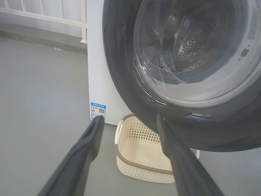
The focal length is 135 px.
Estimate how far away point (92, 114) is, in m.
0.62
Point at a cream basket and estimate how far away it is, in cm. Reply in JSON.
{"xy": [144, 161], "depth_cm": 54.6}
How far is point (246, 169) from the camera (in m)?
0.59
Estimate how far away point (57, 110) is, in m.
0.67
